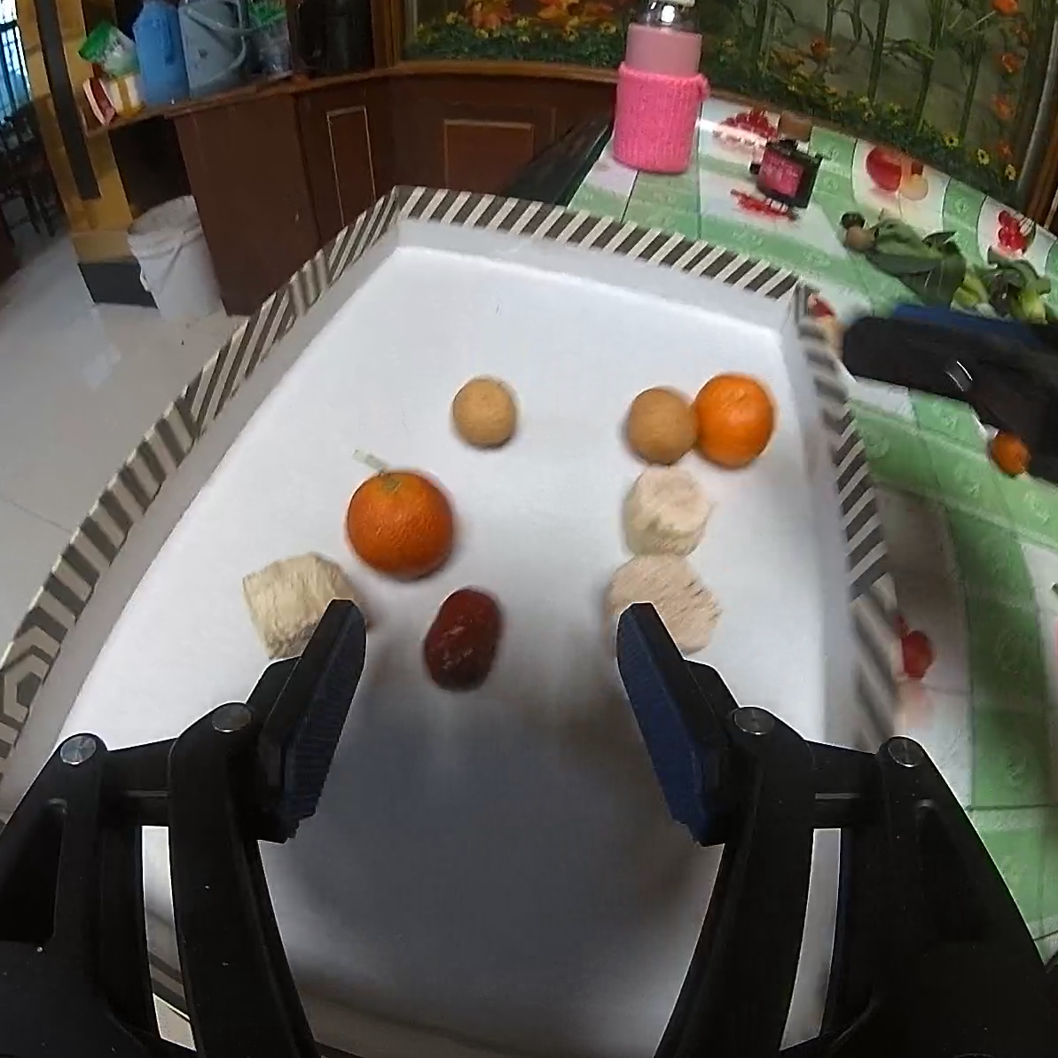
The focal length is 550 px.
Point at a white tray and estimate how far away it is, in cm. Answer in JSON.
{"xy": [585, 331], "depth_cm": 24.5}
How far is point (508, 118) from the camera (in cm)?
111.3
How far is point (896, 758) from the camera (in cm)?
6.1
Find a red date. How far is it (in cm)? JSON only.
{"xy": [463, 638], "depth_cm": 13.6}
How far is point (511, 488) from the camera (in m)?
0.185
